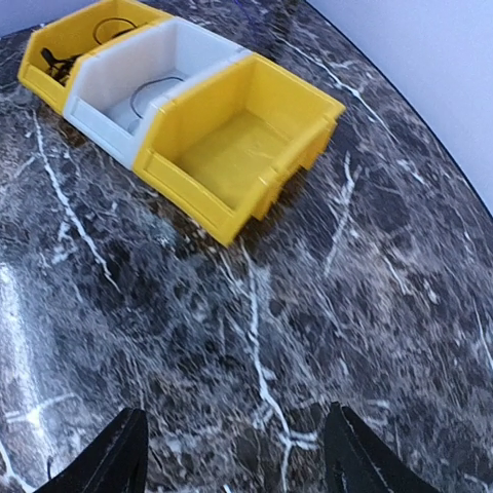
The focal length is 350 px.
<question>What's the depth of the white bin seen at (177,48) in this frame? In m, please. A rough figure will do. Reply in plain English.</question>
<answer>From where the picture was taken, the white bin seen at (177,48) is about 0.40 m away.</answer>
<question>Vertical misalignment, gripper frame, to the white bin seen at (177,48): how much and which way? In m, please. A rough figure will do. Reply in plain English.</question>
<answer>Seen from the wrist camera, the white bin seen at (177,48) sits off the gripper axis vertically, at 0.14 m up.</answer>
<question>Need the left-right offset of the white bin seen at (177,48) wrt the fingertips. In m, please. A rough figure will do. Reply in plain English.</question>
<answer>The lateral shift required before the jaws line up with the white bin seen at (177,48) is 0.08 m left.</answer>
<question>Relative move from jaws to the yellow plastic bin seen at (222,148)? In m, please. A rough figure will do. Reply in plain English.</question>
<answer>Measured from the fingertips in the gripper frame, the yellow plastic bin seen at (222,148) lies 0.02 m left, 0.02 m up and 0.32 m forward.</answer>
